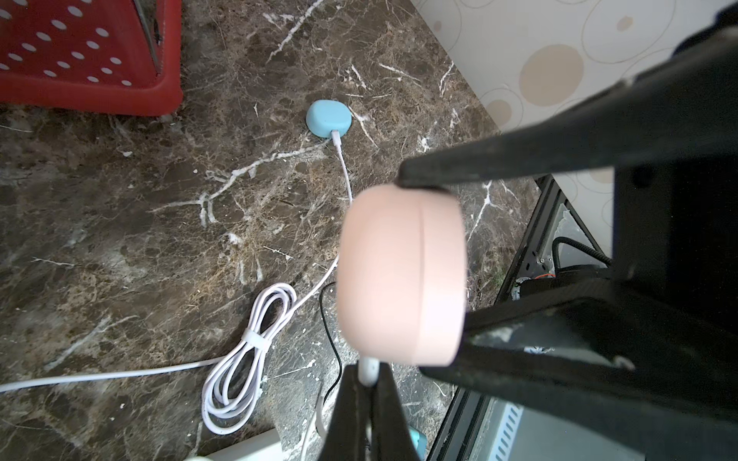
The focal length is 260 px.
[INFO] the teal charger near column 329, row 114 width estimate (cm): 5.9
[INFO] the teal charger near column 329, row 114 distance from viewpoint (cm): 32.9
